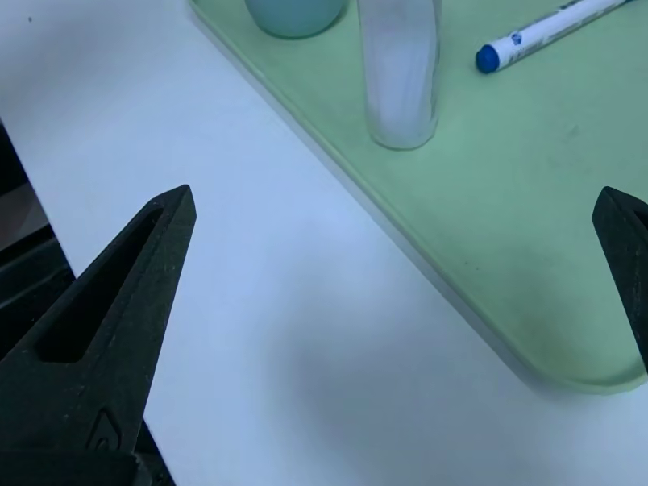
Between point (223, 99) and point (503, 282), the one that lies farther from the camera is point (223, 99).
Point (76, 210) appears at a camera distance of 11.4 inches.
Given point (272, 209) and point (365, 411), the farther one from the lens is point (272, 209).
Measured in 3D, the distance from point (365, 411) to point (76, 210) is 7.4 inches.
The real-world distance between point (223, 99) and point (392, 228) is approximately 5.5 inches.
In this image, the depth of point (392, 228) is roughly 10.5 inches.
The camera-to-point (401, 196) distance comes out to 10.8 inches.
